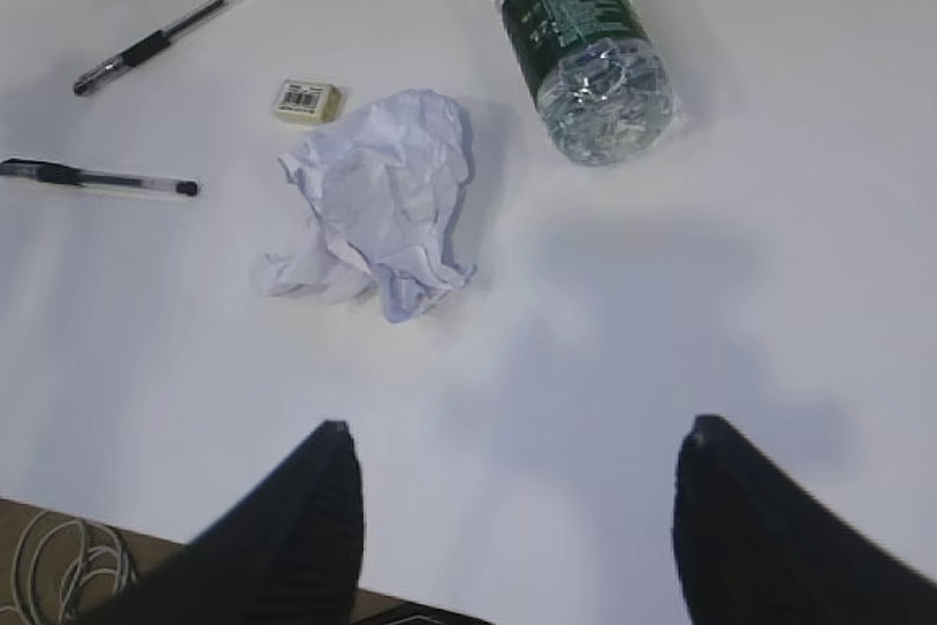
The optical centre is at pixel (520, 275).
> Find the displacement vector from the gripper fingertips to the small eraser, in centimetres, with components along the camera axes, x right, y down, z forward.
(-11.7, -12.2, 31.8)
